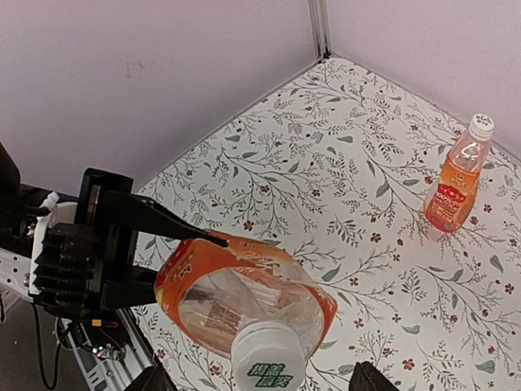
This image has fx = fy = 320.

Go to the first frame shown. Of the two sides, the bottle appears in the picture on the right.
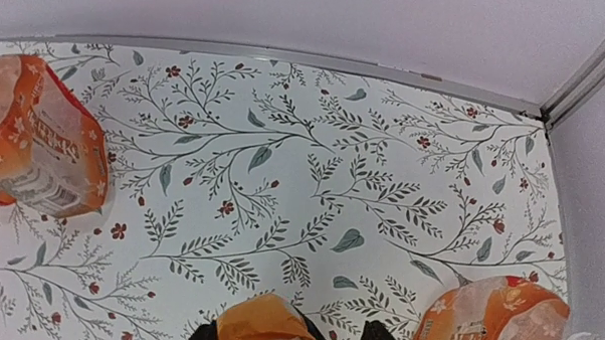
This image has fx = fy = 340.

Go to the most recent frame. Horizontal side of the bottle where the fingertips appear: right
